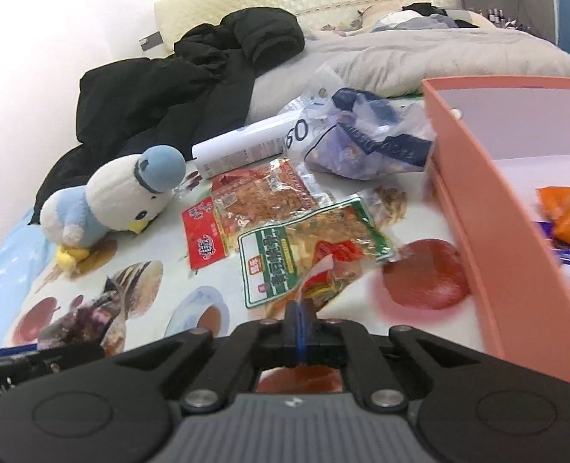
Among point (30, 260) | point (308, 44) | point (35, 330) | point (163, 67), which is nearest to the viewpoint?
point (35, 330)

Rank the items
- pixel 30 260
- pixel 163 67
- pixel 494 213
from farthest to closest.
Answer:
1. pixel 163 67
2. pixel 30 260
3. pixel 494 213

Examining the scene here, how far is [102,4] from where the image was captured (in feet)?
4.711

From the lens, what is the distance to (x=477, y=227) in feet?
0.646

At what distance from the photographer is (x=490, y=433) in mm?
39

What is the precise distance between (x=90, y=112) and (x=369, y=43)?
26.15 inches

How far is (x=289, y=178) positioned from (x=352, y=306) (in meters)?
0.183

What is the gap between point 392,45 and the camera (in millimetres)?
594

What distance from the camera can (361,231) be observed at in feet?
0.982

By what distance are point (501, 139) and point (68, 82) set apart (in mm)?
1922

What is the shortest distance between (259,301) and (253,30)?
0.613m

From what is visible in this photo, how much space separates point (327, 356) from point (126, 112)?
63.6 cm

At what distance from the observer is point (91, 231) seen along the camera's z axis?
1.297 feet

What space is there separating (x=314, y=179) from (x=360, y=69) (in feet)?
1.087

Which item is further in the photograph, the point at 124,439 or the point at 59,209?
the point at 59,209

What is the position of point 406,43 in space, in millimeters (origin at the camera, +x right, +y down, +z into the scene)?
(286, -449, 618)

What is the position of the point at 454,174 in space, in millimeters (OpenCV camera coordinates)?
(145, -50, 242)

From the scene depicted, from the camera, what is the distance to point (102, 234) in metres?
0.415

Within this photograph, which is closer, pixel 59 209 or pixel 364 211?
pixel 364 211

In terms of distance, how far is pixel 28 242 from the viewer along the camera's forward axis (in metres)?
0.550

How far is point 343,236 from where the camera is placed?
30.3cm

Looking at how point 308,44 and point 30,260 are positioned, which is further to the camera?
point 308,44

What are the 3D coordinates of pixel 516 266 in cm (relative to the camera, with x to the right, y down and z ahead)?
(12.0, 1.8, 13.2)
